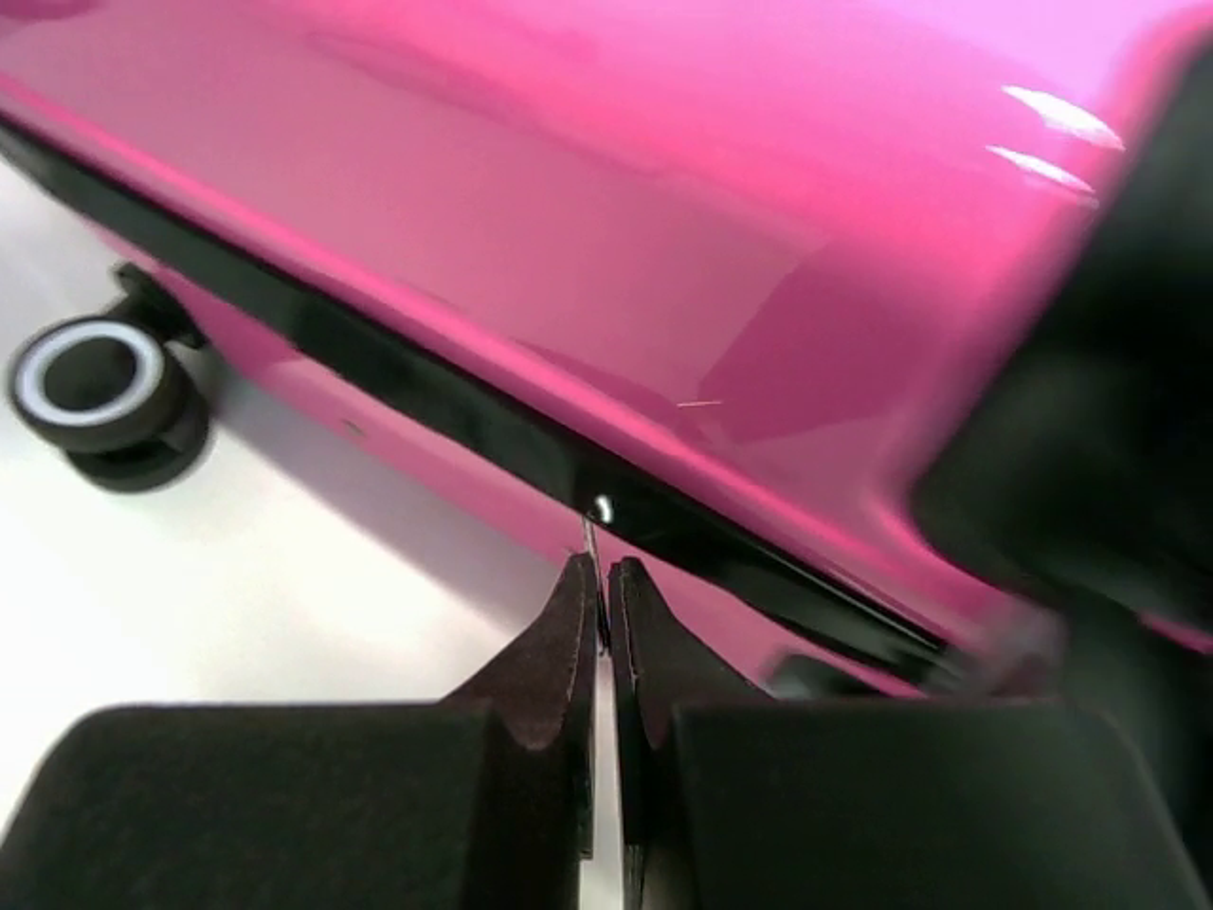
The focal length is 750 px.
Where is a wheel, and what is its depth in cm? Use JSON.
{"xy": [99, 387], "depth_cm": 28.0}
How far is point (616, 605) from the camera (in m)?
0.11
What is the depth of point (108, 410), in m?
0.27
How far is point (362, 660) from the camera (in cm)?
26.0
